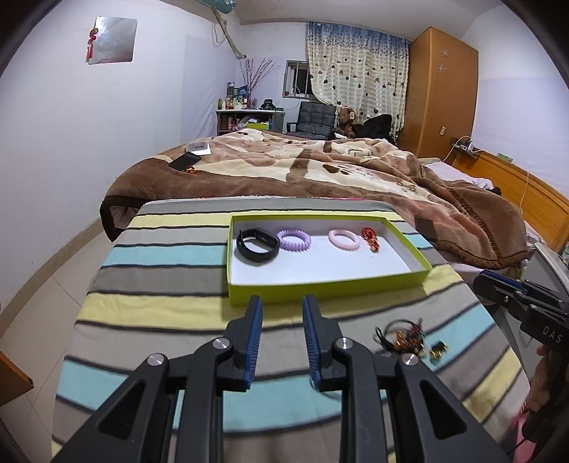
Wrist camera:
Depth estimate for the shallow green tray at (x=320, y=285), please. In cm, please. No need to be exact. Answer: About 23 cm.
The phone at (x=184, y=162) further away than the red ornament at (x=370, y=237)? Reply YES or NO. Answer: YES.
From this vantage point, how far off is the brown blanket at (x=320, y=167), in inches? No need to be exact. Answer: About 35 in.
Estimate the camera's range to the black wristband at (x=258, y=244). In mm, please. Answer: About 327 mm.
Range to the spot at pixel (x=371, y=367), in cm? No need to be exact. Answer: About 6 cm.
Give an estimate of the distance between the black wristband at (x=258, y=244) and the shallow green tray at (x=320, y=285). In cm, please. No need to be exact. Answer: About 13 cm.
